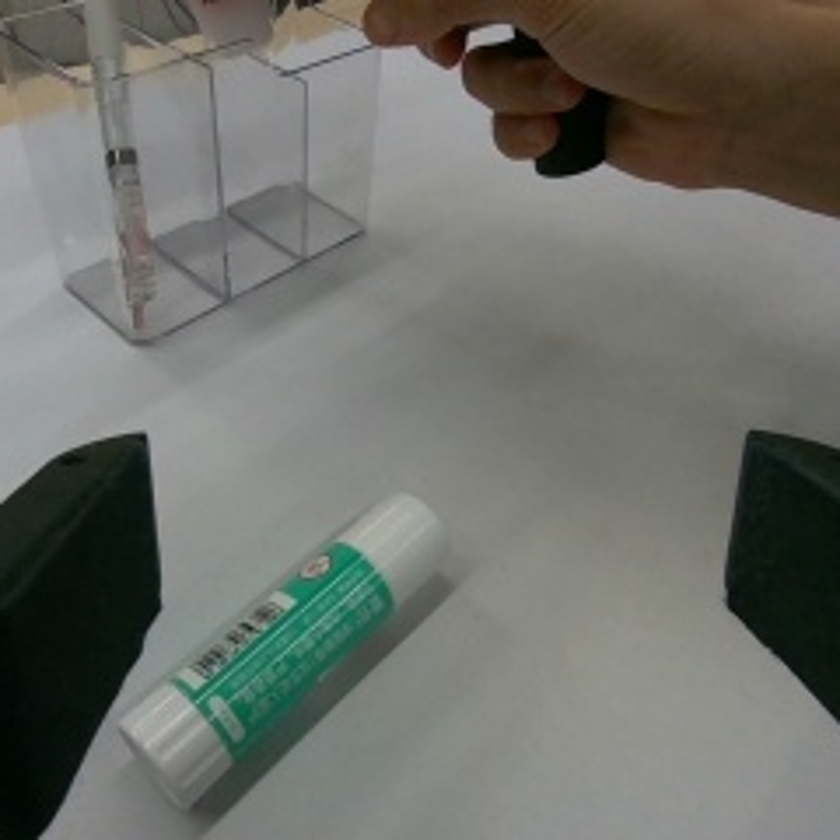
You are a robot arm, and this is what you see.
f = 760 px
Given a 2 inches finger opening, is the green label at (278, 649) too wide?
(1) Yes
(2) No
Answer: (2)
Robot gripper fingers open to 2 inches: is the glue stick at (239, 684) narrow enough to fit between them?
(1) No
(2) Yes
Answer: (2)
